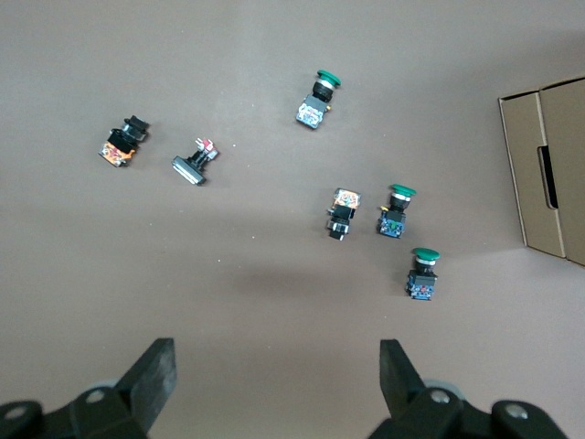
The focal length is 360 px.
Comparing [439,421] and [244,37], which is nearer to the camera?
[439,421]

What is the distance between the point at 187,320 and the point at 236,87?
0.380m

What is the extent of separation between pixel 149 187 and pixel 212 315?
23.0cm

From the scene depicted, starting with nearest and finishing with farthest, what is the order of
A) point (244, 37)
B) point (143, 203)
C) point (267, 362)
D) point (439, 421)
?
point (439, 421), point (244, 37), point (143, 203), point (267, 362)

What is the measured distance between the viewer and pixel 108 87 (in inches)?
20.56

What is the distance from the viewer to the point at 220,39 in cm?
51.4

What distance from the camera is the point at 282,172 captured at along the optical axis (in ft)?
1.795

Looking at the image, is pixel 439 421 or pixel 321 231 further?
pixel 321 231

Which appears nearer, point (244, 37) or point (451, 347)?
point (244, 37)

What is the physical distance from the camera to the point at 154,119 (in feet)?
1.741

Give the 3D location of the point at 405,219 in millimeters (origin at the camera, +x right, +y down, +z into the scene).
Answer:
(176, -3, 562)

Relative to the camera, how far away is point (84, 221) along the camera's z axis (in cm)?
55.5

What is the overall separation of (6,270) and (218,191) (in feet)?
1.208

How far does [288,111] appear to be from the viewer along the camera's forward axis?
1.747 feet

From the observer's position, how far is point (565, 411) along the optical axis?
2.047ft

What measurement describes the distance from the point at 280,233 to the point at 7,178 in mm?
429

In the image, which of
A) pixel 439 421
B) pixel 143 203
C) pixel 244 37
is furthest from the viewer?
pixel 143 203

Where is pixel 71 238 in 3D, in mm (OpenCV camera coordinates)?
(-356, 27, 559)

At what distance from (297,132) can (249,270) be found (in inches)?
9.07

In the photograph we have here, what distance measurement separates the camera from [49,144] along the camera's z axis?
0.534 meters

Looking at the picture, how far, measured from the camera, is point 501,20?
1.693ft

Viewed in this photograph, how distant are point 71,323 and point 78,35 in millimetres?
450

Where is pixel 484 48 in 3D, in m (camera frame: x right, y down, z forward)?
(0.283, -0.258, 0.522)
